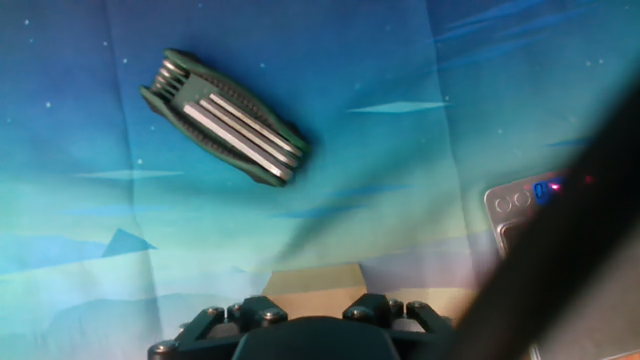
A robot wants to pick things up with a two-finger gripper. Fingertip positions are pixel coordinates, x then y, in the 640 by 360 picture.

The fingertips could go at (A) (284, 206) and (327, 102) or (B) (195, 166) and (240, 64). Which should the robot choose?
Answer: B

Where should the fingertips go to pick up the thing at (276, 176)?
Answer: [[197, 164], [260, 77]]

